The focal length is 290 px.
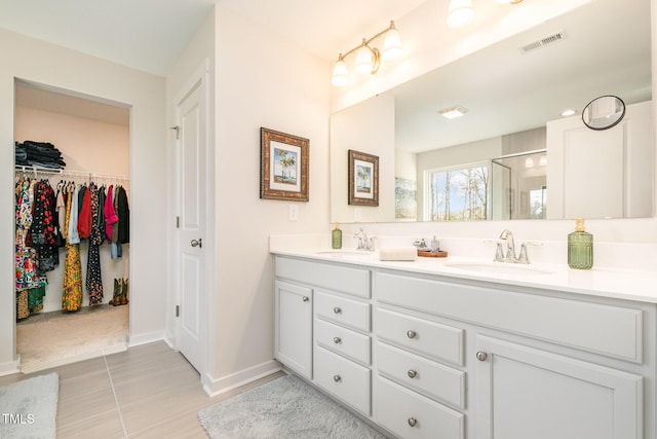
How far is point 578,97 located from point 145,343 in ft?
11.2

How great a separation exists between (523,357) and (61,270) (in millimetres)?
4497

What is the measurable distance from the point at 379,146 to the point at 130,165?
216 cm

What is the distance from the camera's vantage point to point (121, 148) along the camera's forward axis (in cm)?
390

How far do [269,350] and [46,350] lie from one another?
1890mm

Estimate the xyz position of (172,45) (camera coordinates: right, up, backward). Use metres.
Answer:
(-1.19, 1.33, -2.26)

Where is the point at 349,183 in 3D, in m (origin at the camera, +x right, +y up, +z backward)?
(0.17, 0.28, -2.32)

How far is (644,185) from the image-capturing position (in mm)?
1176

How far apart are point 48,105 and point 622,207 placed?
4882 millimetres

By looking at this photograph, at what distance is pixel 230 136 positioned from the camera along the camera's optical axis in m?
1.88

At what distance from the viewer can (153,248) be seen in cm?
268

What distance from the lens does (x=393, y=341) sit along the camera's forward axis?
51.8 inches

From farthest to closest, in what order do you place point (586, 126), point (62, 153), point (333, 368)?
point (62, 153) → point (333, 368) → point (586, 126)

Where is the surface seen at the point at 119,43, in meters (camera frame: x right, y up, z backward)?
(-1.58, 1.33, -2.23)

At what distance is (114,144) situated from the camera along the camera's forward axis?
3.85 metres

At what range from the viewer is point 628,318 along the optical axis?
0.77 m

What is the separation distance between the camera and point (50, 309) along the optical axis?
11.0 feet

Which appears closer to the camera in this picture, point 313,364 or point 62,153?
point 313,364

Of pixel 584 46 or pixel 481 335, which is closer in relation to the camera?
pixel 481 335

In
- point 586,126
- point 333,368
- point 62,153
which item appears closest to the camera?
point 586,126

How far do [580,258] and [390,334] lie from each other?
2.81 ft

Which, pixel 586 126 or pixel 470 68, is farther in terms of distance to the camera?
pixel 470 68

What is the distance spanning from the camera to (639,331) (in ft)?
2.49
